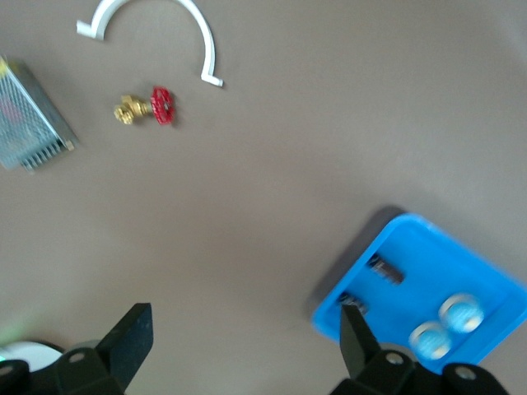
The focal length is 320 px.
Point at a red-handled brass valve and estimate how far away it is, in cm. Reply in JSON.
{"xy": [132, 107], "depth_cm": 44.4}
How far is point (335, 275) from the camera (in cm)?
56.8
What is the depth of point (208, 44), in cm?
42.3
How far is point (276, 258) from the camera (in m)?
0.56
